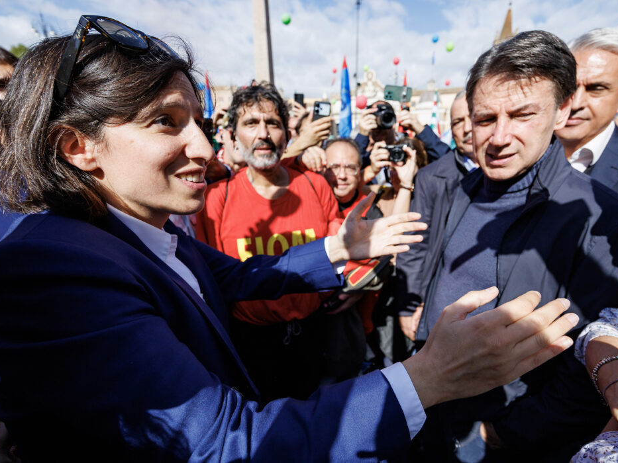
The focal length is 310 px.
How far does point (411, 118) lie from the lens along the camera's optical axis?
12.7ft

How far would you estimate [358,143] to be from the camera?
4.04m

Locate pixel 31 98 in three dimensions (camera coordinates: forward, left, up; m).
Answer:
(1.04, 0.91, 0.44)

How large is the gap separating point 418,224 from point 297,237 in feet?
3.73

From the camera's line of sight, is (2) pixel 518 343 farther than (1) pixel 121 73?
No

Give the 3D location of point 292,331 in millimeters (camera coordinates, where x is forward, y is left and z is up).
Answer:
(2564, 134, -830)

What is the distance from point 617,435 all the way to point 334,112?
107ft

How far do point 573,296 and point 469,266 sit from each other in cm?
52

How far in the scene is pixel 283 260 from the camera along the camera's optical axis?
181 centimetres

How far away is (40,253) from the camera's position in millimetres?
758

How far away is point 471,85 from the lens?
72.0 inches

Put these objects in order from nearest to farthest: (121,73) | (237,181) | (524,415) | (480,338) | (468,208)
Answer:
(480,338) < (121,73) < (524,415) < (468,208) < (237,181)

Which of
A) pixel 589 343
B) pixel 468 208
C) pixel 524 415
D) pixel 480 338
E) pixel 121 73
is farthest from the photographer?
pixel 468 208

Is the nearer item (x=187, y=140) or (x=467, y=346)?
(x=467, y=346)

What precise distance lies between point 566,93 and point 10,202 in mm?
2547

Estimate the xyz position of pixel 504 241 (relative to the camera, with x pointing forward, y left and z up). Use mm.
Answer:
(1648, -1070, -52)

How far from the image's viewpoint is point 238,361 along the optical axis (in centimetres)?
118

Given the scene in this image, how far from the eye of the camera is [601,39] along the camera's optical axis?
83.4 inches

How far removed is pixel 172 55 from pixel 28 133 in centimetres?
58

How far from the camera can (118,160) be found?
1.09 m

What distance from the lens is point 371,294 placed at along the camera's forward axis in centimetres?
281

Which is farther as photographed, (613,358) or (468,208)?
(468,208)

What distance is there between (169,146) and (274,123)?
192 centimetres
